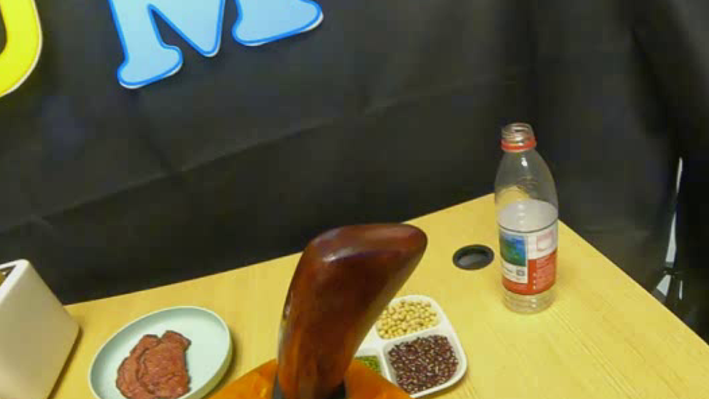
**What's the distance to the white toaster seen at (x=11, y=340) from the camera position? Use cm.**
around 38 cm

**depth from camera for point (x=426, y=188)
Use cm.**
around 75 cm

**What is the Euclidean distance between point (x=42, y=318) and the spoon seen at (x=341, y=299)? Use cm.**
around 58 cm

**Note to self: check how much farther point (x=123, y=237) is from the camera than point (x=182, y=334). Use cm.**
around 20 cm

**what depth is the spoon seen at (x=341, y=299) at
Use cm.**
around 9 cm

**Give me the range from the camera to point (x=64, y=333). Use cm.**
around 50 cm

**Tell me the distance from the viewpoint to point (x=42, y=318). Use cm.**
around 46 cm

